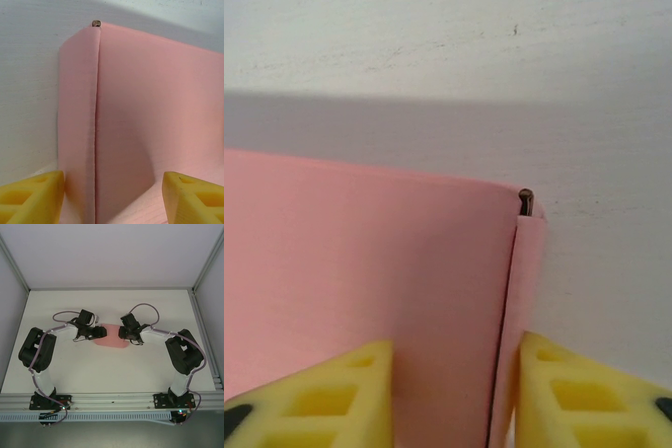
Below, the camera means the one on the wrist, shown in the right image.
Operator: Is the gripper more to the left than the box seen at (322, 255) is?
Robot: no
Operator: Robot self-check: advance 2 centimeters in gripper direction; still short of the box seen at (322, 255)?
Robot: yes
